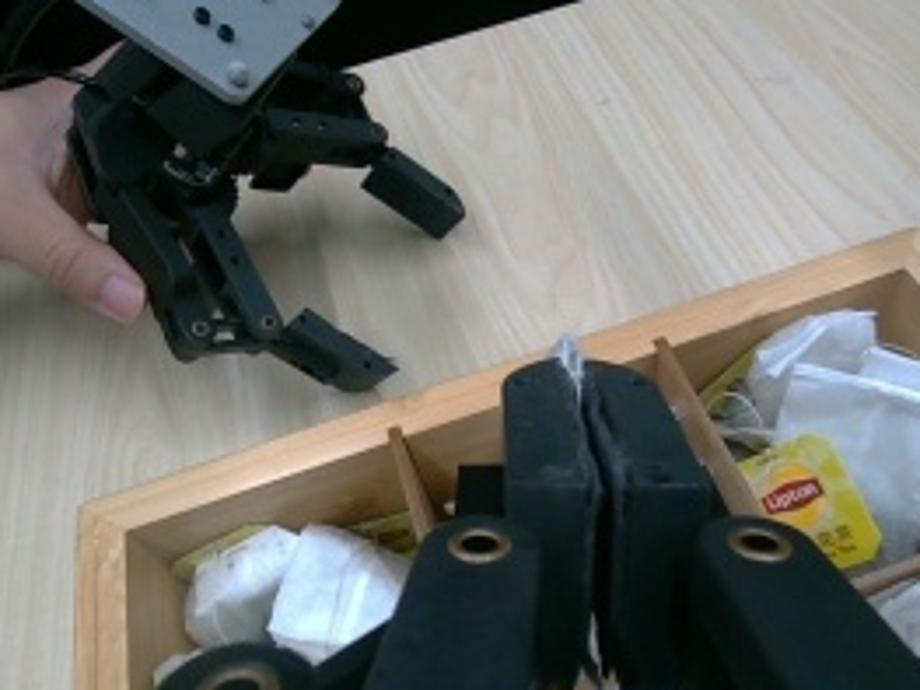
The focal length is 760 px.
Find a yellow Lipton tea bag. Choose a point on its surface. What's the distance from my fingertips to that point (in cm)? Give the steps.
Where the fingertips would meet: at (566, 415), depth ≈ 11.2 cm
Yellow Lipton tea bag: at (799, 478), depth ≈ 17.8 cm
Ahead = object depth - fingertip depth = 17.8 - 11.2 = 6.6 cm
Right of the fingertips ≈ 6.0 cm
Down from the fingertips ≈ 1.9 cm
Straight-line distance = sqrt(ahead^2 + right^2 + down^2) = sqrt(6.6^2 + 6.0^2 + 1.9^2) = 9.1 cm
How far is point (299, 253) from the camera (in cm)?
32.9
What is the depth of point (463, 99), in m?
0.379
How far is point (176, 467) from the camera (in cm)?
27.6
